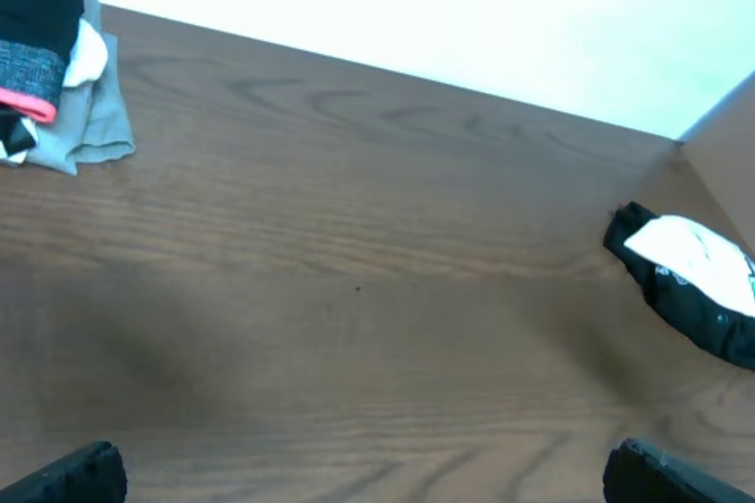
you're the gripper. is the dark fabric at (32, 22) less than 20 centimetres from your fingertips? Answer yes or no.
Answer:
No
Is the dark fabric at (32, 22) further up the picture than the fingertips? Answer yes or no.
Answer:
Yes
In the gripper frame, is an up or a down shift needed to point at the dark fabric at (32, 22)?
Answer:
Up
